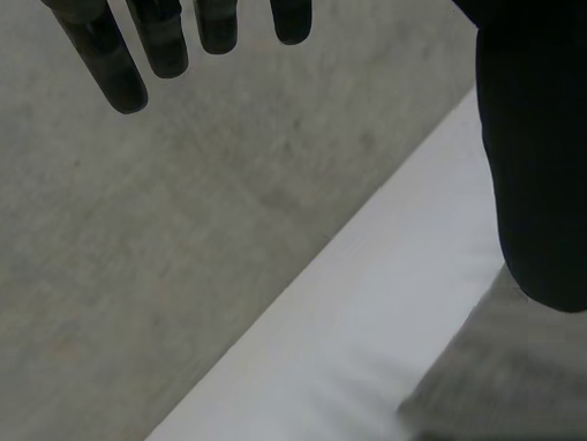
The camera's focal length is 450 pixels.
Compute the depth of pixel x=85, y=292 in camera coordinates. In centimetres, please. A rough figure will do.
58
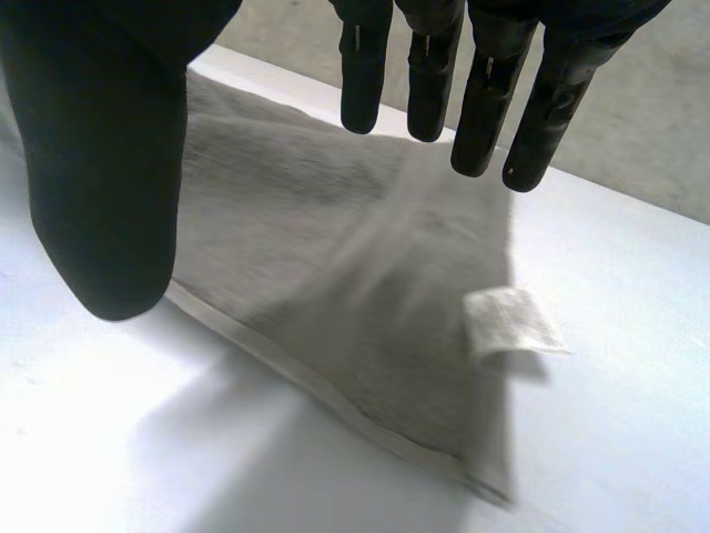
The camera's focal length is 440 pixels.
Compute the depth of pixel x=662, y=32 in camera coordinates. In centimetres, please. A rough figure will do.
50
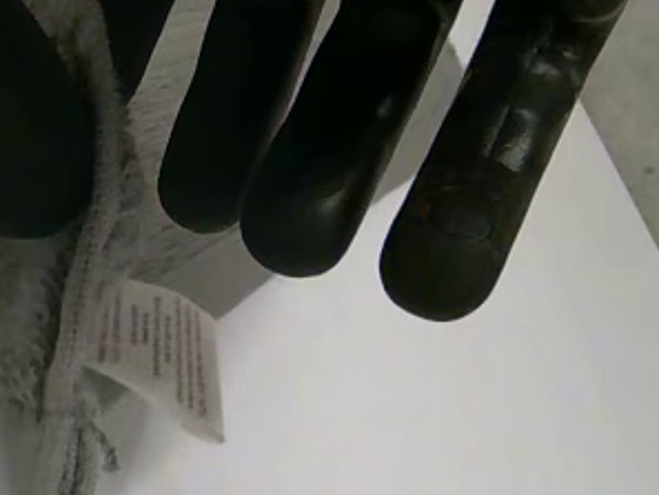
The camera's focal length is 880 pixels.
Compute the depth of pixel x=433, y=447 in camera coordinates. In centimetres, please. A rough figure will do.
29
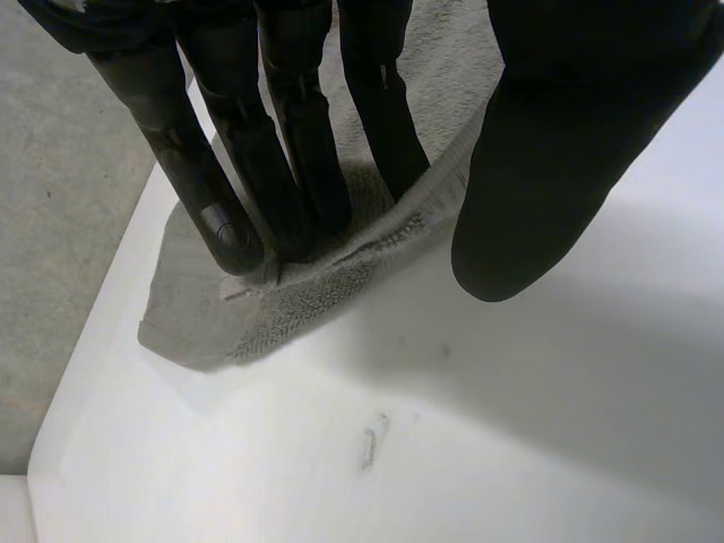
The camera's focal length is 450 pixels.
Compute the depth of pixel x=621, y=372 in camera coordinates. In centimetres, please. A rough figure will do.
14
